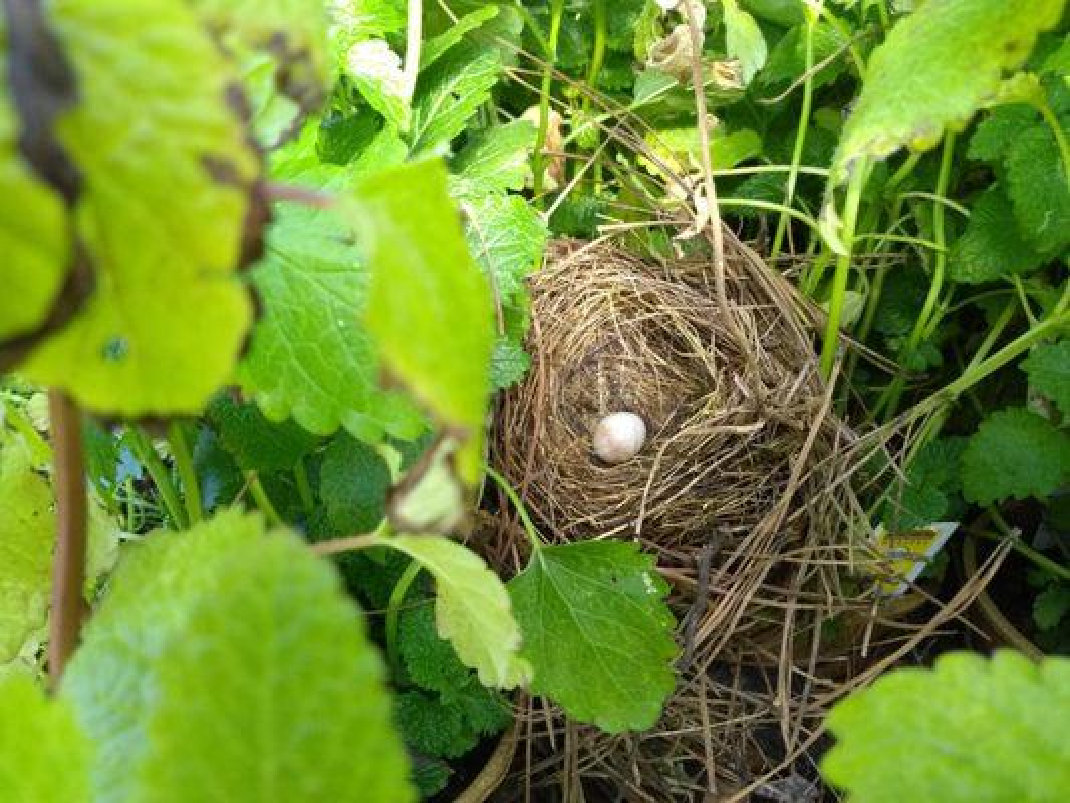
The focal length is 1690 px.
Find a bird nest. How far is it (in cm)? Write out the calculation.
Position in the image: (673, 386)
Endpoints: (528, 378), (830, 430)
Size in the image = √((830 - 528)² + (430 - 378)²) = 306 px
Actual size ≈ 11.2 cm
Depth = focal length · actual size / size in the image = 1690 · 11.2 / 306 = 61.9 cm
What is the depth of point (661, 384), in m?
0.644
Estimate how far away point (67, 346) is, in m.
0.314
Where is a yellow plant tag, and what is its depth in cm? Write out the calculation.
Position in the image: (906, 555)
Endpoints: (878, 579), (956, 522)
Size in the image = √((956 - 878)² + (579 - 522)²) = 97 px
Actual size ≈ 3.5 cm
Depth = focal length · actual size / size in the image = 1690 · 3.5 / 97 = 61.0 cm
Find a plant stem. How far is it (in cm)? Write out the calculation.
Position in the image: (67, 534)
Endpoints: (57, 685), (69, 398)
Size in the image = √((69 - 57)² + (685 - 398)²) = 287 px
Actual size ≈ 6.0 cm
Depth = focal length · actual size / size in the image = 1690 · 6.0 / 287 = 35.3 cm
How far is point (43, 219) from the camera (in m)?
0.302
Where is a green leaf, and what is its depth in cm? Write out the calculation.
Position in the image: (428, 302)
Endpoints: (392, 169), (472, 482)
Size in the image = √((472 - 392)² + (482 - 169)²) = 323 px
Actual size ≈ 6.1 cm
Depth = focal length · actual size / size in the image = 1690 · 6.1 / 323 = 31.9 cm
